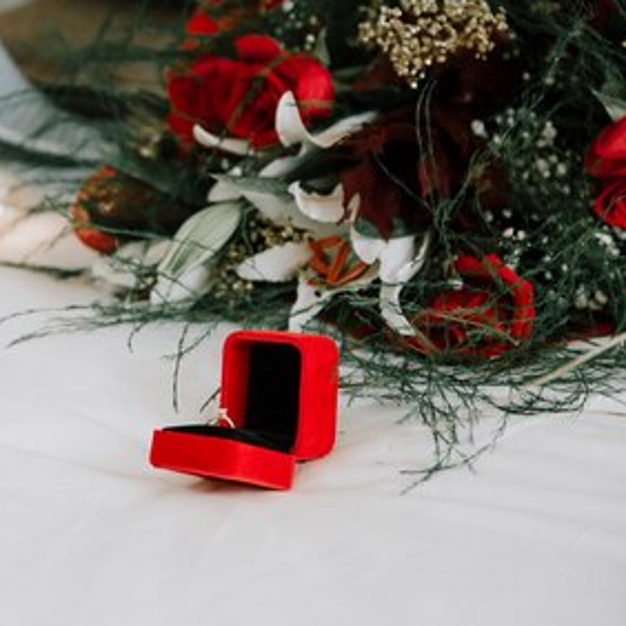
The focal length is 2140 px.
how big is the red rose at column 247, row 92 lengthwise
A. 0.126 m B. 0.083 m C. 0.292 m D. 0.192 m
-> B
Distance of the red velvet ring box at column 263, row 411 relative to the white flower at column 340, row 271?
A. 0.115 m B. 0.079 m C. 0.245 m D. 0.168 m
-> A
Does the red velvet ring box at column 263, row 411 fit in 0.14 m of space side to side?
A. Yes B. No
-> A
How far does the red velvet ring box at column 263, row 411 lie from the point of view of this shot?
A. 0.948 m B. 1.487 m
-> A
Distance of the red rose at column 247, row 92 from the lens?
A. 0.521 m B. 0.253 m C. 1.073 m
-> C
